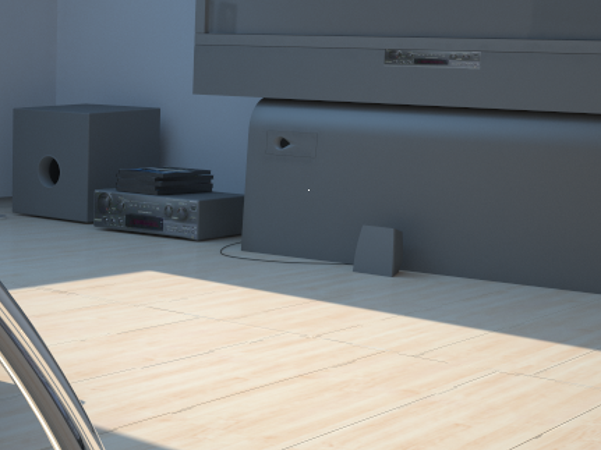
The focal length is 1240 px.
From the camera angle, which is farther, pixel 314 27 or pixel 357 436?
pixel 314 27

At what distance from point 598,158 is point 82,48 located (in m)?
2.47

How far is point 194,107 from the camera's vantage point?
482 centimetres

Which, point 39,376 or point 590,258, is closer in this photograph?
point 39,376

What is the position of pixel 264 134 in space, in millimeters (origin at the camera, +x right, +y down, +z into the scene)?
(-116, -287, 3955)

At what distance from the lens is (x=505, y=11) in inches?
141

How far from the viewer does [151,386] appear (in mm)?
2138

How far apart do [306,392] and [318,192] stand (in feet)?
5.77

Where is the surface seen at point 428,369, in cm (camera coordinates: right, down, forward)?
(25, 28, 238)

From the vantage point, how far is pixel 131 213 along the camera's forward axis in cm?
431

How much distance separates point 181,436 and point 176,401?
0.21 m

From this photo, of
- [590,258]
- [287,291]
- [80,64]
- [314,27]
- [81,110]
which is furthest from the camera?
[80,64]

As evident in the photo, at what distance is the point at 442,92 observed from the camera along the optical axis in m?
3.68

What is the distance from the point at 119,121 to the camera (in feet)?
15.2

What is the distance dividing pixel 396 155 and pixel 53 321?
55.2 inches

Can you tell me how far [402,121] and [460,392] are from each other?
1644 millimetres

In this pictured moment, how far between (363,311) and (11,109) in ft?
8.29

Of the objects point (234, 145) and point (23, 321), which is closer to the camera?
point (23, 321)

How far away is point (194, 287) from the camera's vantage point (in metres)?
3.23

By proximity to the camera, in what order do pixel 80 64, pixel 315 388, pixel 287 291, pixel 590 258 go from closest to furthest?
pixel 315 388, pixel 287 291, pixel 590 258, pixel 80 64

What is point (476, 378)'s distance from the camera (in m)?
2.33

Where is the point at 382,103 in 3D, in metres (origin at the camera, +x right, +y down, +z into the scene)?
(0.25, -0.37, 3.83)

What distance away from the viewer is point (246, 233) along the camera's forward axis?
4000mm
